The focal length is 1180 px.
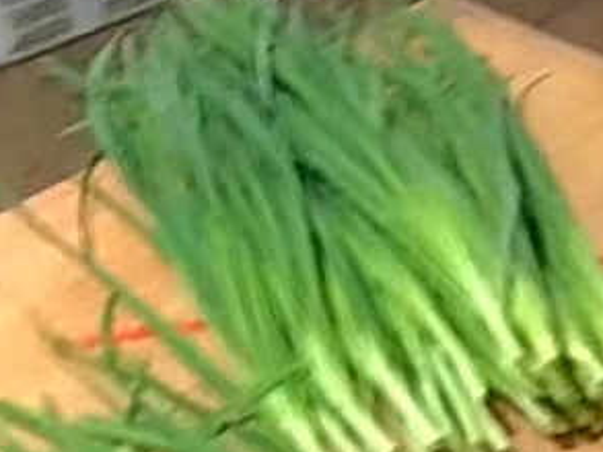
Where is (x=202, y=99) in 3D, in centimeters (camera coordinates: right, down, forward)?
(-6.1, -7.8, 73.0)

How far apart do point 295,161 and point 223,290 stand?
84 millimetres

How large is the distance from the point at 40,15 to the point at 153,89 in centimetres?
127.9

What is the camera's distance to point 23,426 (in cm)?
56.9

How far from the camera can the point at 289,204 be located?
0.629m

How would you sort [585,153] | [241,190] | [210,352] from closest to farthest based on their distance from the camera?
[210,352] < [241,190] < [585,153]

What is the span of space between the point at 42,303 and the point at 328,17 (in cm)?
33.3

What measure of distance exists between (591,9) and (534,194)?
179.6 centimetres

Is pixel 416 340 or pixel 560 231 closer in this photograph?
pixel 416 340

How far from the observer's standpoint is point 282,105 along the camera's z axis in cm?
67.3

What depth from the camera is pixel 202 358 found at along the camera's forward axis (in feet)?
1.956

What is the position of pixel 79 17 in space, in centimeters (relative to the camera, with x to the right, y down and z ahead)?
(-38.5, -36.2, 203.3)

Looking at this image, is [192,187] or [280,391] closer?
[280,391]

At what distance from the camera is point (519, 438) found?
1.776 feet

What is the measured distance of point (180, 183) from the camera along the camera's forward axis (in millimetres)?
694

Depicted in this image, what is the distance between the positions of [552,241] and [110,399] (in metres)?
0.239

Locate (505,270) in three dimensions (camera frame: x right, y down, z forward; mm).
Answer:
(91, 20, 534)

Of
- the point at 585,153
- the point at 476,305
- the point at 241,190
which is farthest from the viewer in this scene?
the point at 585,153

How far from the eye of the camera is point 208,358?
59.3cm

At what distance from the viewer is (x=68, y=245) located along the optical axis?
66.9 cm

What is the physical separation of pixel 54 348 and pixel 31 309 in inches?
1.42

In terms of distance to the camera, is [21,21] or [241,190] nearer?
[241,190]

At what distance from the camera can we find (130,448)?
55.2 centimetres
